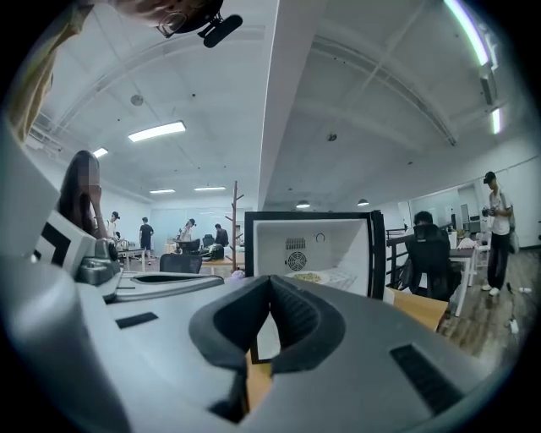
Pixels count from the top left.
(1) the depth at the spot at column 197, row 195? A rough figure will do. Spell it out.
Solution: Fifteen feet.
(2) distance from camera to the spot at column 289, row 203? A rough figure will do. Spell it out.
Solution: Nineteen feet.
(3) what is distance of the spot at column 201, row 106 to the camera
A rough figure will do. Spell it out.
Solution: Six feet.
